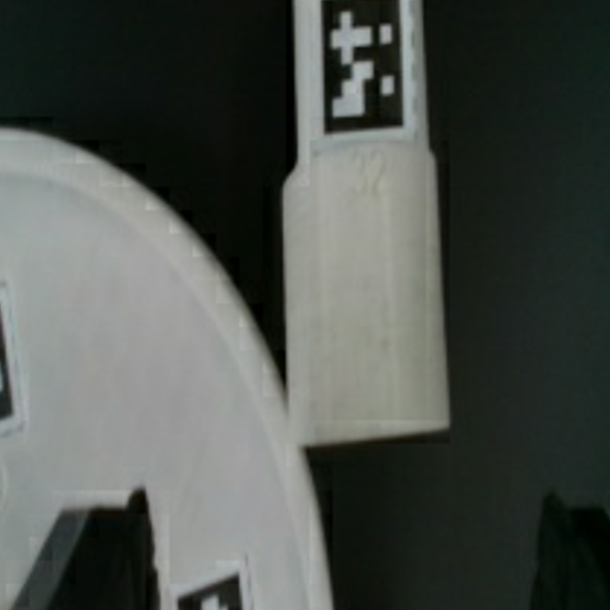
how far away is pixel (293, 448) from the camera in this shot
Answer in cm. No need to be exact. about 13 cm
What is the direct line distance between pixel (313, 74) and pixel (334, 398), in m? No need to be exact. about 0.04 m
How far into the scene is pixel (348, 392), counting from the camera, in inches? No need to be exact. about 4 in
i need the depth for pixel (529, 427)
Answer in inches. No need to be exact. about 6 in
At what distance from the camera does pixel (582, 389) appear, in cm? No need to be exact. about 15 cm
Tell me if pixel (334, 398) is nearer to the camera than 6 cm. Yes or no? no
